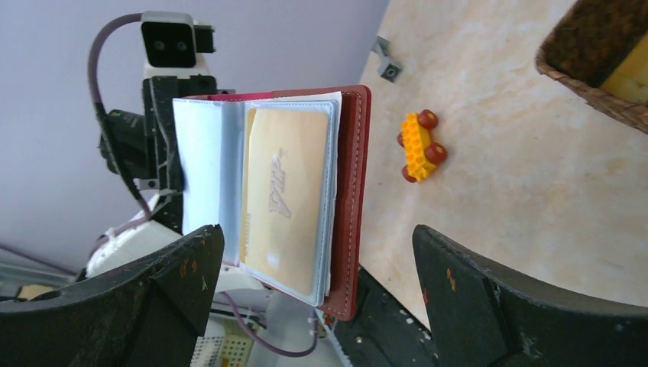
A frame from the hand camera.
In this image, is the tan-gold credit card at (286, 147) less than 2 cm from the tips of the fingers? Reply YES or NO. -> NO.
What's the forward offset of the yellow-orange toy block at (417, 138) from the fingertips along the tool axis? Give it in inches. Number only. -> 10.2
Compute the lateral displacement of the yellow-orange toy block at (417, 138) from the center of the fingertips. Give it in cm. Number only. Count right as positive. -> 13.1
